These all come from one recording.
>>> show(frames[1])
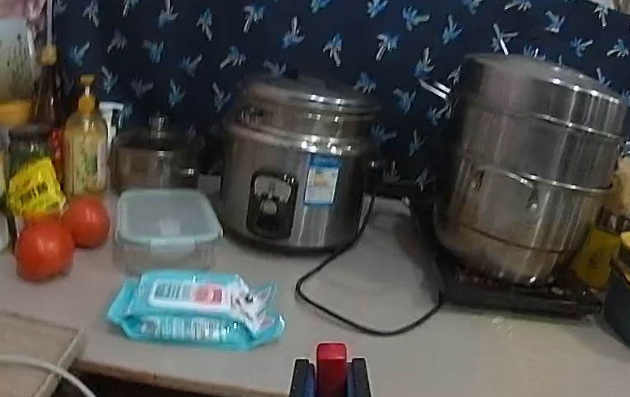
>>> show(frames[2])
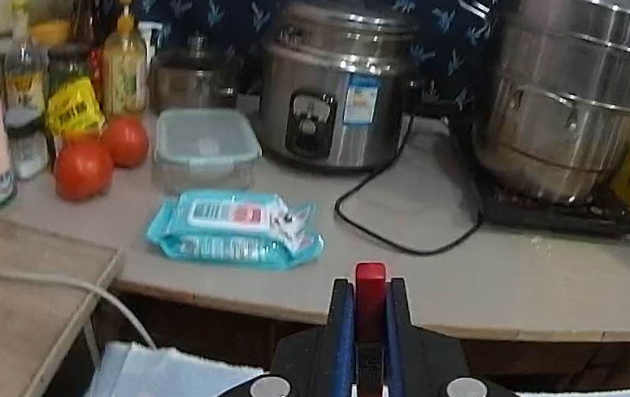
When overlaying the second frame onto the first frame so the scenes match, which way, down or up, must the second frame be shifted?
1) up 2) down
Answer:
2
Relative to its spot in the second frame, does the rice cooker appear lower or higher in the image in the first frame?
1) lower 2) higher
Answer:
1
